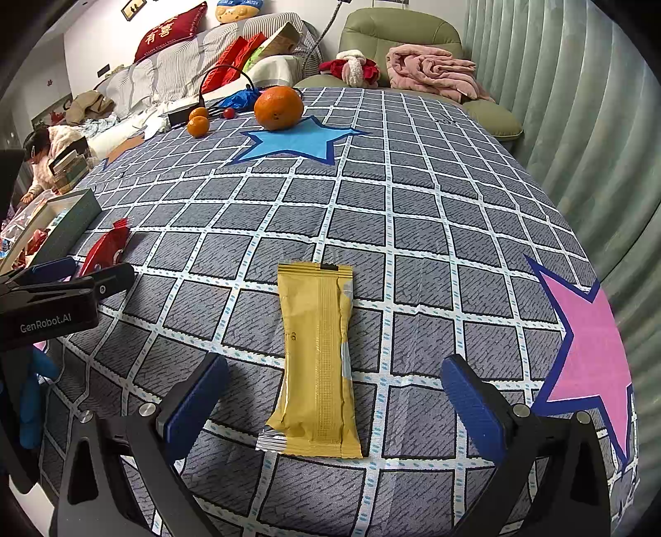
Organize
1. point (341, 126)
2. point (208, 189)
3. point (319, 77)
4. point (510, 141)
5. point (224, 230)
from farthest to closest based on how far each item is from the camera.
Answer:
point (319, 77), point (510, 141), point (341, 126), point (208, 189), point (224, 230)

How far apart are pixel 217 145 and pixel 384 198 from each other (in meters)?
0.231

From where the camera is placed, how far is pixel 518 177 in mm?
232

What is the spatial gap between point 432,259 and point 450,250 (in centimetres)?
1.8

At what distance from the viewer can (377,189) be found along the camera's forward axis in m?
0.193

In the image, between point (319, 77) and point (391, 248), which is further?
point (319, 77)

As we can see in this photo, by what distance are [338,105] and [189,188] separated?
296 mm

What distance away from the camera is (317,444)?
3.31 inches

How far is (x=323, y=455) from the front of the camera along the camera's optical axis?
8.1cm

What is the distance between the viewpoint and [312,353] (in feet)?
0.339

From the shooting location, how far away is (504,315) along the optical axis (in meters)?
0.125

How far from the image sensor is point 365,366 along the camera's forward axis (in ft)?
0.366

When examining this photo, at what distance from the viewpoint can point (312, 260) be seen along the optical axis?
14.7cm

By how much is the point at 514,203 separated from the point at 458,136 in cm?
17.3

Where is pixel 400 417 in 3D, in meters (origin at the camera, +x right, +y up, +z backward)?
(0.029, -0.058, -0.096)

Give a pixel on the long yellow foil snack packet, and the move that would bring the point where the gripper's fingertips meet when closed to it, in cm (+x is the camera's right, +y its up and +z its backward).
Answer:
(318, 364), offset (-0.7, 0.3, 2.9)

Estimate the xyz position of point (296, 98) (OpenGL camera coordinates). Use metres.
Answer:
(-0.045, 0.226, -0.251)

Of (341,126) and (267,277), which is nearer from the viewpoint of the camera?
(267,277)
